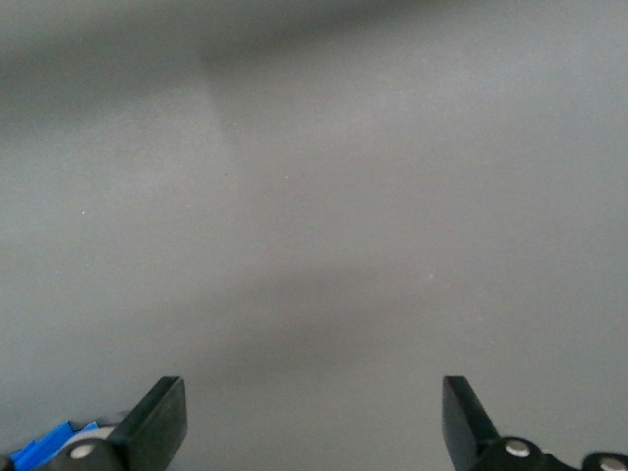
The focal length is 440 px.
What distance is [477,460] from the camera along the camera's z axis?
4.03 inches

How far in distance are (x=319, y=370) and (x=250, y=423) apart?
0.430 feet

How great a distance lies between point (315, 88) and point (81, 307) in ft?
1.401

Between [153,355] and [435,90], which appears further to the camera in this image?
[153,355]

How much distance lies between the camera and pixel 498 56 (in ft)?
1.630

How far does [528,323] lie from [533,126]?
0.252 meters

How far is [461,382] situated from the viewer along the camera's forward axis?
0.136 metres

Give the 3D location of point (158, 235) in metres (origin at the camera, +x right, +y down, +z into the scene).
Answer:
(-0.200, 0.000, 0.579)

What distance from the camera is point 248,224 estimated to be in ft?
1.855

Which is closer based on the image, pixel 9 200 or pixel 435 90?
pixel 435 90

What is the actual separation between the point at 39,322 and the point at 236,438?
0.319 m

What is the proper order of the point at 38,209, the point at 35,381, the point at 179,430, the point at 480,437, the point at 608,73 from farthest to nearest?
1. the point at 35,381
2. the point at 38,209
3. the point at 608,73
4. the point at 179,430
5. the point at 480,437

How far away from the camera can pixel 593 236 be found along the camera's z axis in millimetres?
532

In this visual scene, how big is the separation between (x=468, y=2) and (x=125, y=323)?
58.9 cm

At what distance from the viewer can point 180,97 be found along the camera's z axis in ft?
1.764

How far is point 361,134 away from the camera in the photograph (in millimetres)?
530

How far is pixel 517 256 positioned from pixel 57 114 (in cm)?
59.9

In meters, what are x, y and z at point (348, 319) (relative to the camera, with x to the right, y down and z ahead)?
(0.046, 0.112, 0.583)

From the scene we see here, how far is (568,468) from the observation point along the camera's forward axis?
0.333 feet

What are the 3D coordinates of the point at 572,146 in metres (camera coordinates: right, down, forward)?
(0.309, -0.107, 0.511)

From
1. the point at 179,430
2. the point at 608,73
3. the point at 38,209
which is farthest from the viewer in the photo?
the point at 38,209

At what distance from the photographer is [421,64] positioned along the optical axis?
0.506 m

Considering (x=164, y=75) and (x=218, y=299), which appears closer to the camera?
(x=164, y=75)
